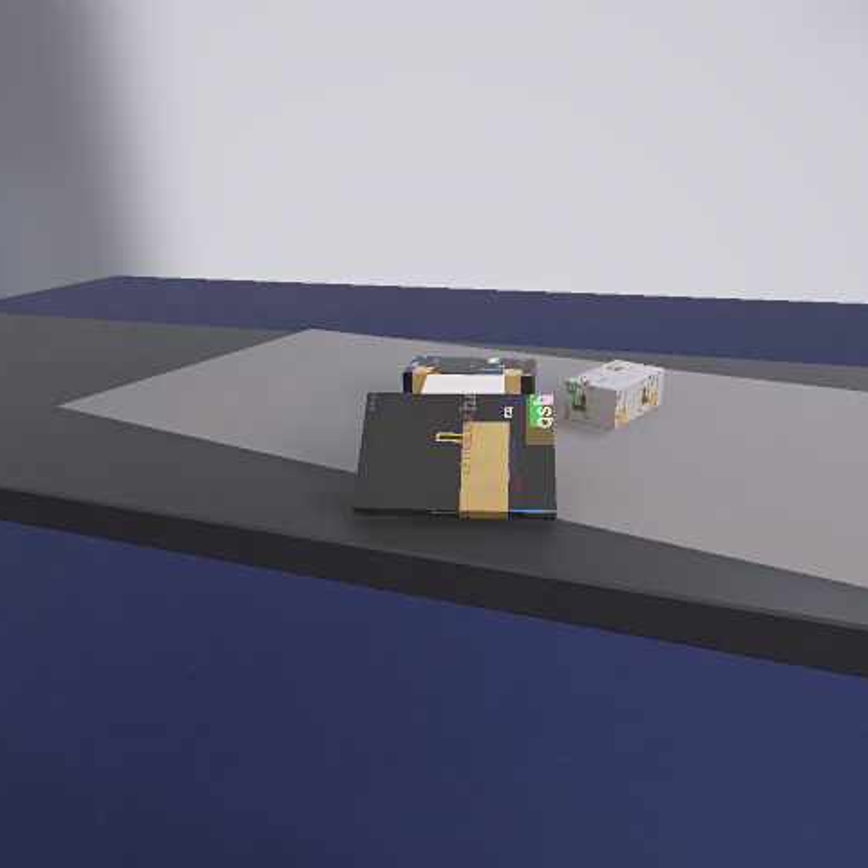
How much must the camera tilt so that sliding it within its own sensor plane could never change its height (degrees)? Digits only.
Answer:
70
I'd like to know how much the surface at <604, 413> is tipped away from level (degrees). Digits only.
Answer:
90
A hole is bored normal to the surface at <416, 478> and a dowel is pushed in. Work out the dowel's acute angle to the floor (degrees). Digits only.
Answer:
53
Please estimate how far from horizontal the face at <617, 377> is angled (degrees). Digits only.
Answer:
1
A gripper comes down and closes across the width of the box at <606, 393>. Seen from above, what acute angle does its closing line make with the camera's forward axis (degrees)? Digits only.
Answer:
49
